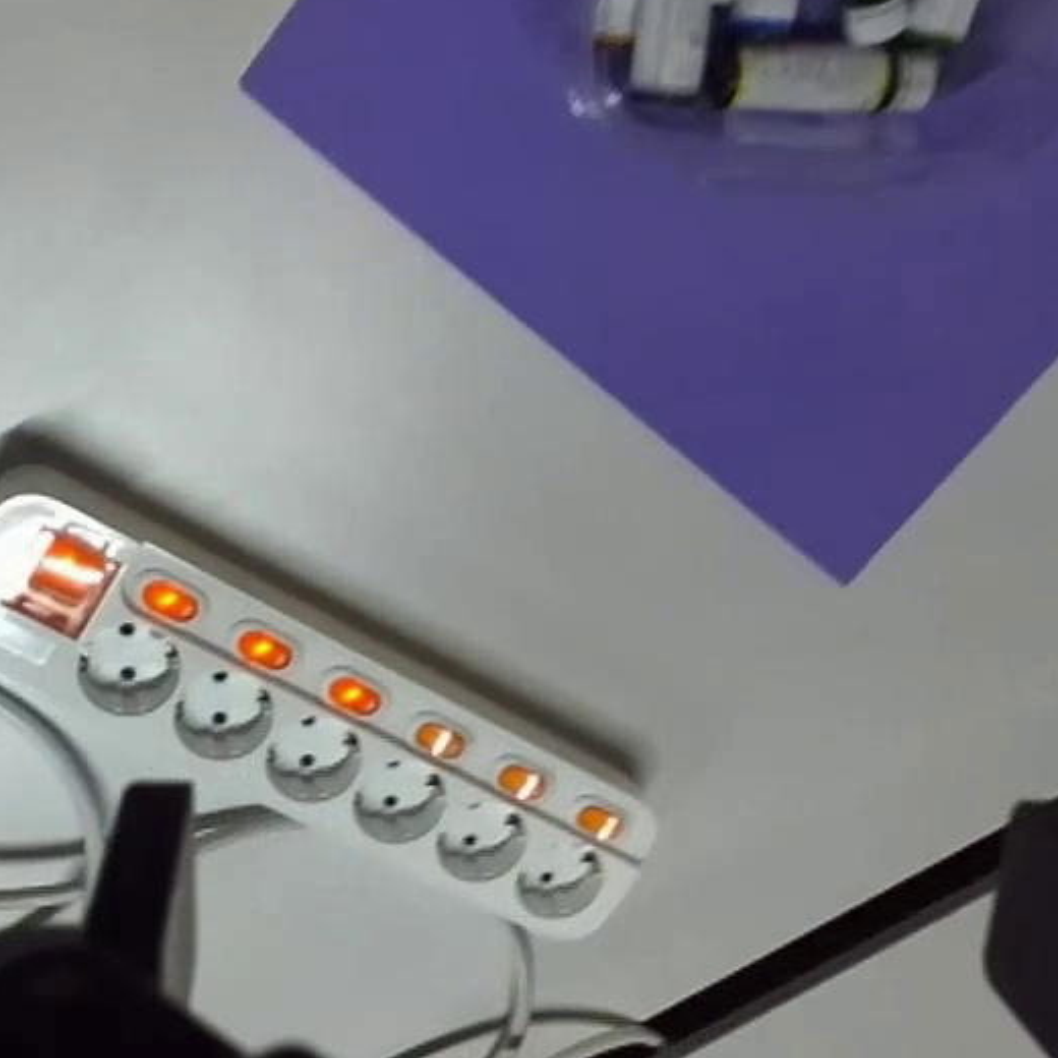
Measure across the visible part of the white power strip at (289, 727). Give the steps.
True size ≈ 8.5 cm
Edges: (249, 802), (345, 625)
Apparent size = √((345 − 249)² + (802 − 625)²) = 201 px
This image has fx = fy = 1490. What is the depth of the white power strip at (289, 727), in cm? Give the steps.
Distance from the camera = focal length × true size / apparent size = 1490 × 8.5 / 201 = 63.0 cm
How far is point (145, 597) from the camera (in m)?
0.556
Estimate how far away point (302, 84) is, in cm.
52.2
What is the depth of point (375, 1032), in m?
0.712
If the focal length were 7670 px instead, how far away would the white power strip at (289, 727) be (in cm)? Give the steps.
Distance from the camera = focal length × true size / apparent size = 7670 × 8.5 / 201 = 324.4 cm
